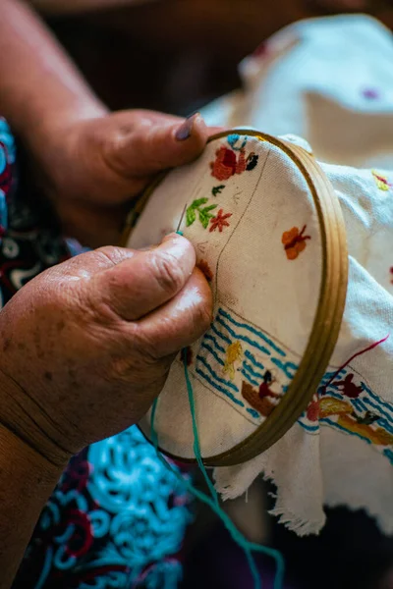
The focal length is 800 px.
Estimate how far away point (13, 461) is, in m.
0.469
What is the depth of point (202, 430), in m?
0.464
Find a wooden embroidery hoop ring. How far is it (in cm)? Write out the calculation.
Location: (321, 317)
Edges: (265, 450), (307, 152)
Apparent size = √((307 - 265)² + (450 - 152)²) = 301 px
Real size ≈ 15.5 cm
Distance = focal length × real size / apparent size = 800 × 15.5 / 301 = 41.2 cm
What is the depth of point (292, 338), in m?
0.416
